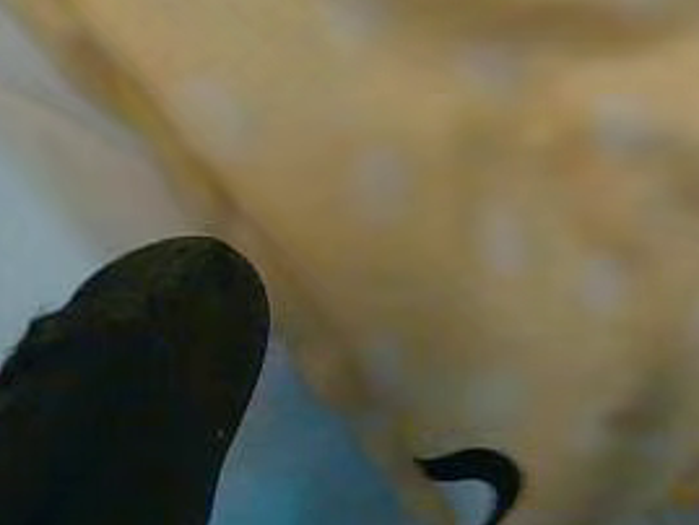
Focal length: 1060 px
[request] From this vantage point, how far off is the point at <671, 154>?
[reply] 186 millimeters
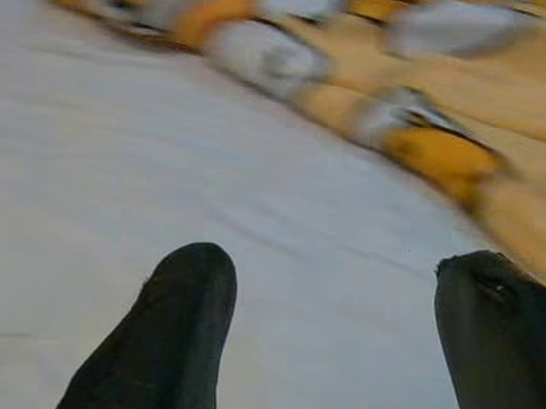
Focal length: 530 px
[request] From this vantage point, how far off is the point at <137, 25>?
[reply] 601 millimeters
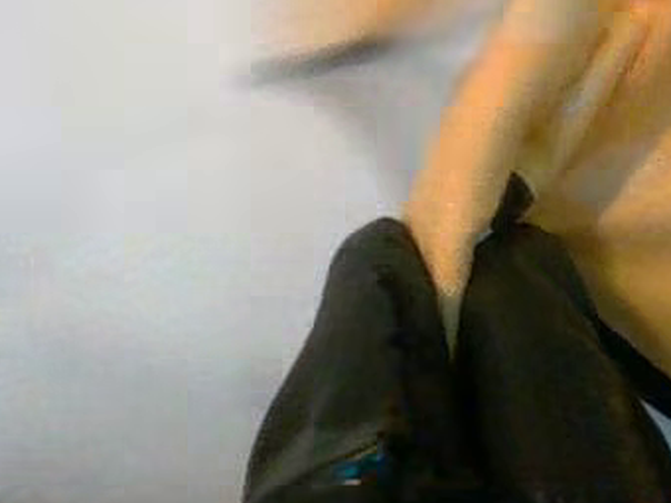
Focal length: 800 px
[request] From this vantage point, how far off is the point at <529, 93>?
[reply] 88 millimeters
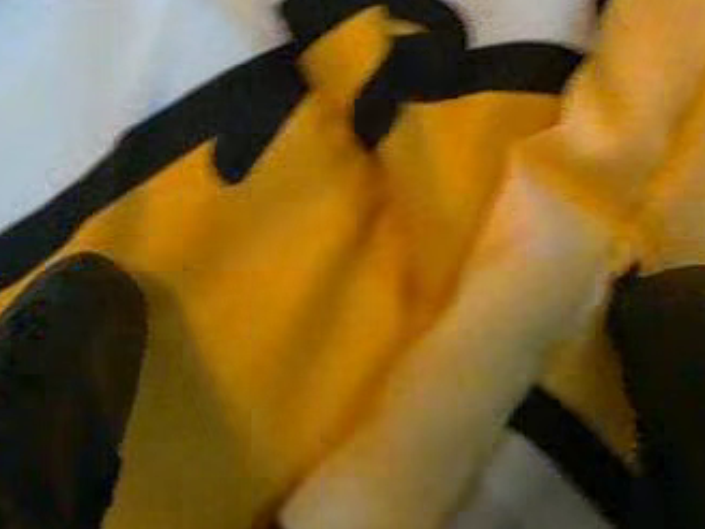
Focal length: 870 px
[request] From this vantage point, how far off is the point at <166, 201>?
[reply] 108 millimeters
